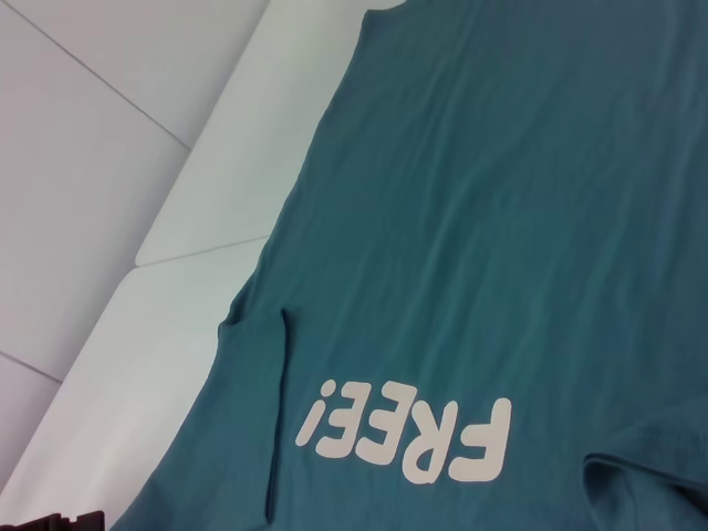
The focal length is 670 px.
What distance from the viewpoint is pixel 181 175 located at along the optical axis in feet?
3.179

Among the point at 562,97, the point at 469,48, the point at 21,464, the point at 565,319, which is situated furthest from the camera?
the point at 21,464

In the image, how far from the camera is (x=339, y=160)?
651 mm

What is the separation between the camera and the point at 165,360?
0.688m

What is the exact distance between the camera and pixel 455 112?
0.560 m

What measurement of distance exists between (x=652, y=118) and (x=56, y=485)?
2.146ft

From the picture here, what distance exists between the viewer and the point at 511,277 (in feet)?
1.367

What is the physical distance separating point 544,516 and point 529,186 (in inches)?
8.57

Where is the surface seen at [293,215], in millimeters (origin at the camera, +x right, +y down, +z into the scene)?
(-66, -52, 656)

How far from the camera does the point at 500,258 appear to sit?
1.417 ft

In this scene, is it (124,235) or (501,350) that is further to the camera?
(124,235)

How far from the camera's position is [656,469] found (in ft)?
0.926

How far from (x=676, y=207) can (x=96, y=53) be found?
80.5 centimetres

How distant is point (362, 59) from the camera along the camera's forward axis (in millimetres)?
735

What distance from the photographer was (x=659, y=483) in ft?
0.920

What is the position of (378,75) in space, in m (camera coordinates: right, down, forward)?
(0.019, -0.198, 0.689)

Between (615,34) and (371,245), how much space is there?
0.233 m

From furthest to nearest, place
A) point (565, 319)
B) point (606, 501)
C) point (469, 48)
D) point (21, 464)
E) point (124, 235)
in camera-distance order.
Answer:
point (124, 235)
point (21, 464)
point (469, 48)
point (565, 319)
point (606, 501)

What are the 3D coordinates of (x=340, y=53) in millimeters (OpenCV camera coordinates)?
(-25, -258, 807)

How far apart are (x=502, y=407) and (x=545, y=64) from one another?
0.278 meters

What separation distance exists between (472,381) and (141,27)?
2.597ft

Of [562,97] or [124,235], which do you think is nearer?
[562,97]

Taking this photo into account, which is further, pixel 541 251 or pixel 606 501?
pixel 541 251
